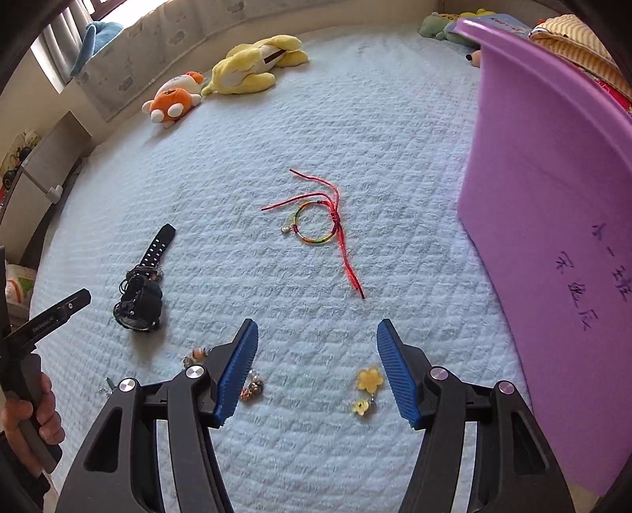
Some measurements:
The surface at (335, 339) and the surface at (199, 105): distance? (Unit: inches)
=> 23.8 inches
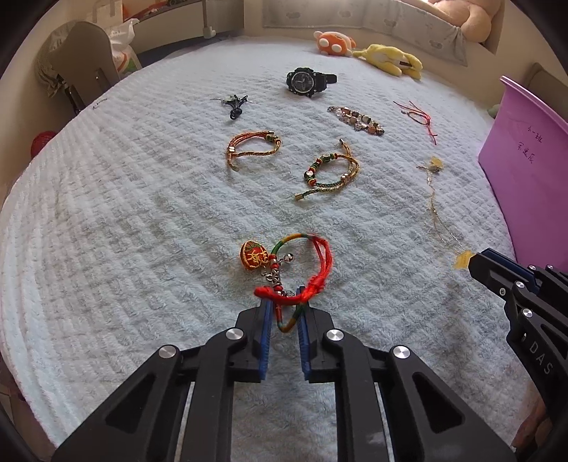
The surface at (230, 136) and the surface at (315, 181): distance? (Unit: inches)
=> 4.7 inches
